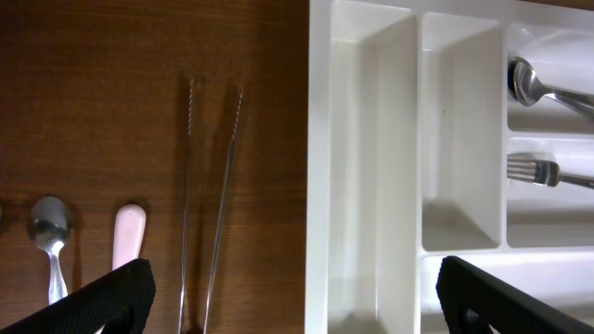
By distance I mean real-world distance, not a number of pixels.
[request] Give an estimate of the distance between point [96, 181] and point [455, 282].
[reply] 26.0 cm
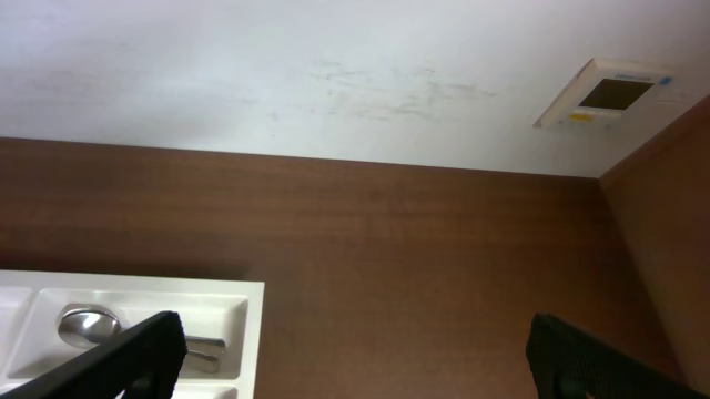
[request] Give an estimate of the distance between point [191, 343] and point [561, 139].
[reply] 65.2 cm
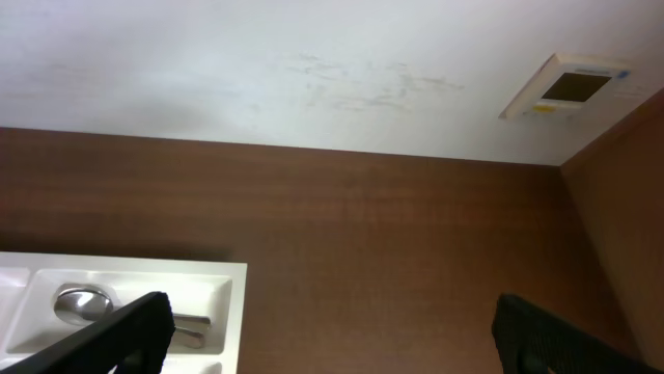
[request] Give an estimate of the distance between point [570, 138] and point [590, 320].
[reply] 32.7 cm
